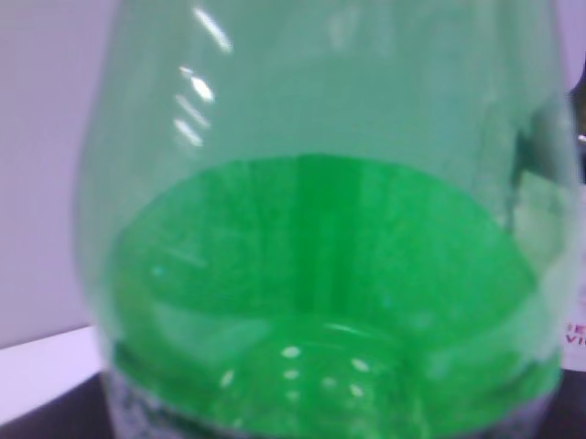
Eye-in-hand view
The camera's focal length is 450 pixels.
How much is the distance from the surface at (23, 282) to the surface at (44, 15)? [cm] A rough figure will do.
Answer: approx 15 centimeters
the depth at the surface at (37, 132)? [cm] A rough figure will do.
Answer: It's roughly 24 centimeters from the lens.
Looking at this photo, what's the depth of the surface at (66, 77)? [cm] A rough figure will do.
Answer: 24 centimeters, roughly.
